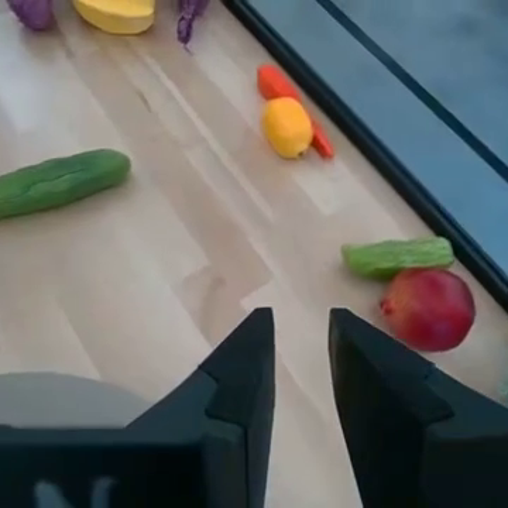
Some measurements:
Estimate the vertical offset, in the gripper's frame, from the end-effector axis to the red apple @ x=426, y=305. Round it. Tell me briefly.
Go 13 centimeters down.
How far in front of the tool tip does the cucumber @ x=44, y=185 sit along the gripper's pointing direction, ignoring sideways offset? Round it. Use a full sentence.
Only counting the approach direction, the cucumber @ x=44, y=185 is forward of the fingertip plane by 33 centimeters.
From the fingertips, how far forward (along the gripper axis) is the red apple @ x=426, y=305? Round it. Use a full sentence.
Ignoring sideways offset, the red apple @ x=426, y=305 is ahead of the fingertips along the tool axis by 26 centimeters.
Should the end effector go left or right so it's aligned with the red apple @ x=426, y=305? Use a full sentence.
With the gripper as reference, the red apple @ x=426, y=305 sits to the right.
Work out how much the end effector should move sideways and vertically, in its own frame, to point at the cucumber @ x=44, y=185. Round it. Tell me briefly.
You'd move 21 centimeters left and 4 centimeters down.
